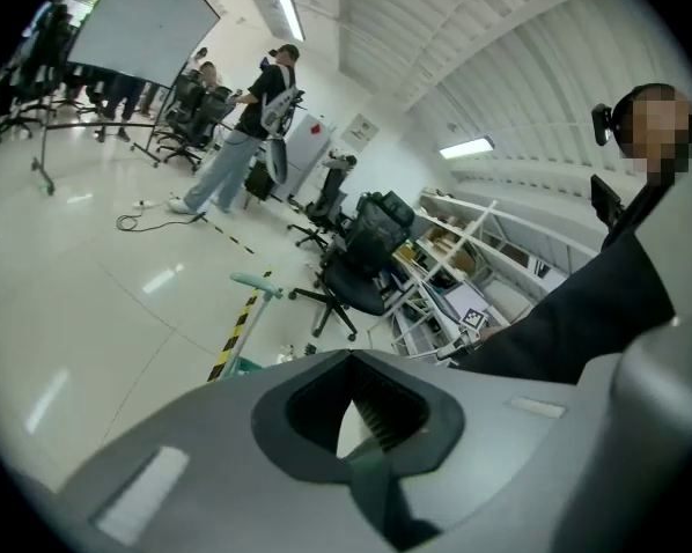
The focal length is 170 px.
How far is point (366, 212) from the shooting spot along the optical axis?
1369mm

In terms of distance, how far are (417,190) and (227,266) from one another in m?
3.730

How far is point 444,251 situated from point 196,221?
278.6 cm

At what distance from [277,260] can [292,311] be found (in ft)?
1.968

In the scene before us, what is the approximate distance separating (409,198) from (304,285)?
3043mm

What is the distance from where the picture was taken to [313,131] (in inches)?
93.83

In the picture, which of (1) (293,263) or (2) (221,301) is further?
(1) (293,263)

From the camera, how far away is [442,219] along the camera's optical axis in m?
2.809

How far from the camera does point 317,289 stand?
174.9 cm

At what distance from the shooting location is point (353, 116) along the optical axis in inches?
101.69

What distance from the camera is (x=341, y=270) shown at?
1320 millimetres

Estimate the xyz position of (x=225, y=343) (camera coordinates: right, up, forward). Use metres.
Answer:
(-0.636, -0.358, 0.791)

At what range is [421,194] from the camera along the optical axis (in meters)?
3.349

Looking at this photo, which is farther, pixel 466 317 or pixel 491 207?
pixel 491 207

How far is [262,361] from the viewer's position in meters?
0.867

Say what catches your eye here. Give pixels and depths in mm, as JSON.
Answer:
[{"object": "dustpan handle", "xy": [256, 284], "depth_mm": 364}]

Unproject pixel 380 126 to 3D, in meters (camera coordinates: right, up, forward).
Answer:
(0.669, 2.930, 2.717)
